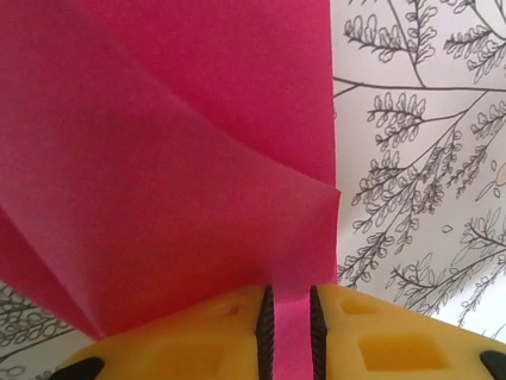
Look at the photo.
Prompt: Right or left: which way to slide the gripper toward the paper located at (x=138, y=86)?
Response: Left

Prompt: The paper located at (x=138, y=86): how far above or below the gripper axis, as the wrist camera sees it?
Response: 4.9 centimetres up

